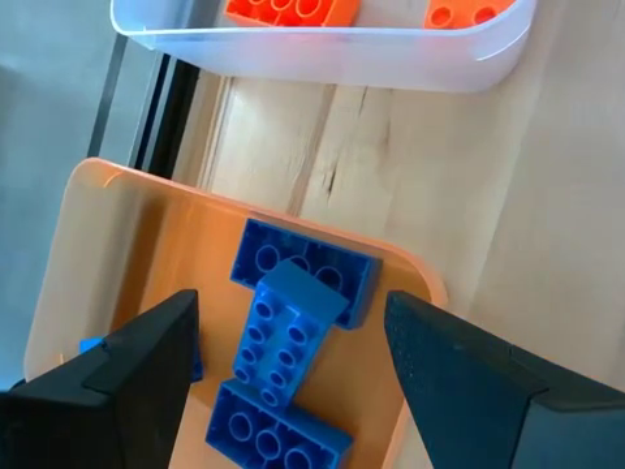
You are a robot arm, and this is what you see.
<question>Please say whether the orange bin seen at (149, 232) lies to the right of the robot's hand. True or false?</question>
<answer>False</answer>
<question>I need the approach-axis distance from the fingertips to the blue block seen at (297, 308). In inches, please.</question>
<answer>1.7 inches</answer>
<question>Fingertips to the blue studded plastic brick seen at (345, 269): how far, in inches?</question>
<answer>3.0 inches</answer>
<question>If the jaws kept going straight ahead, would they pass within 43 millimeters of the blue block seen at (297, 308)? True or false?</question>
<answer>True</answer>
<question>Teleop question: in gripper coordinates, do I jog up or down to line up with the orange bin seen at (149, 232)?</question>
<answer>Down</answer>
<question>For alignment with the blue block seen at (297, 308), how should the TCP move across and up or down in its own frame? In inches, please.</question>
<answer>Right 0.1 inches, down 0.9 inches</answer>
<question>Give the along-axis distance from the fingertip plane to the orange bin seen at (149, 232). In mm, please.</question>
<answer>151 millimeters</answer>
